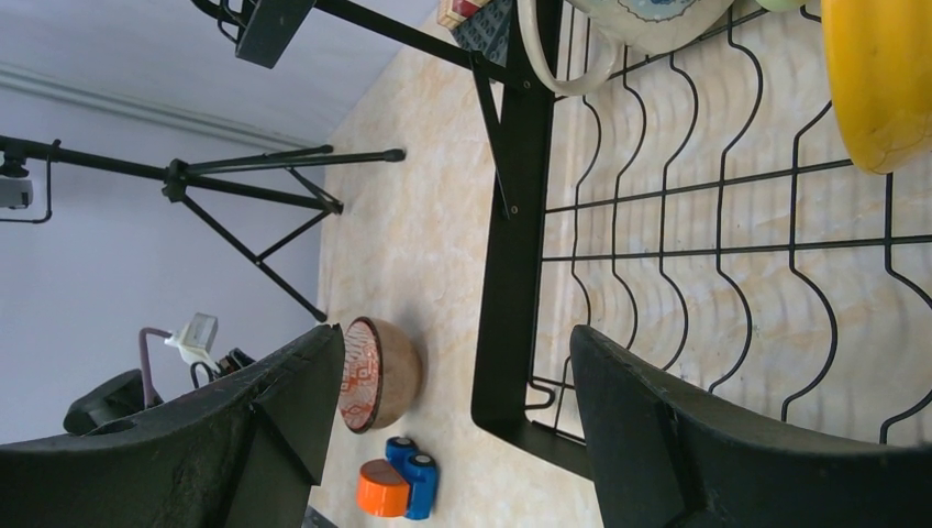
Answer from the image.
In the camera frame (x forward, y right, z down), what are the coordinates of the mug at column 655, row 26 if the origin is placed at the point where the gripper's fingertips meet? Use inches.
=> (4.7, 4.4, -6.2)
